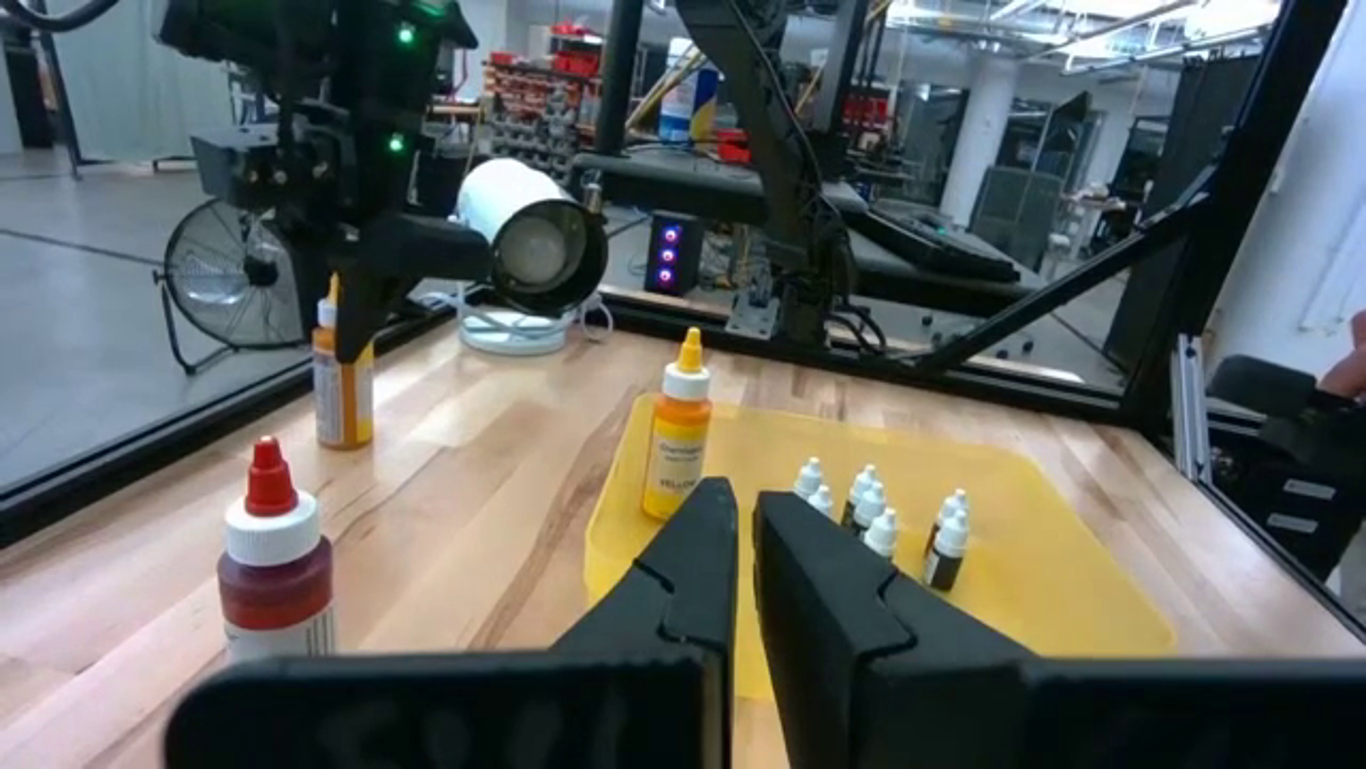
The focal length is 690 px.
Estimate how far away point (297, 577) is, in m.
0.24
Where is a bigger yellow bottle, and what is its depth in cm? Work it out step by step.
Location: (679, 404)
Edge pixels: (655, 419), (707, 427)
Size in pixels = sqrt((707 - 655)^2 + (427 - 419)^2) = 53 px
Actual size ≈ 3.0 cm
Distance = focal length * actual size / size in pixels = 690 * 3.0 / 53 = 39.1 cm
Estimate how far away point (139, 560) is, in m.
0.30
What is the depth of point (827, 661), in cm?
6.9
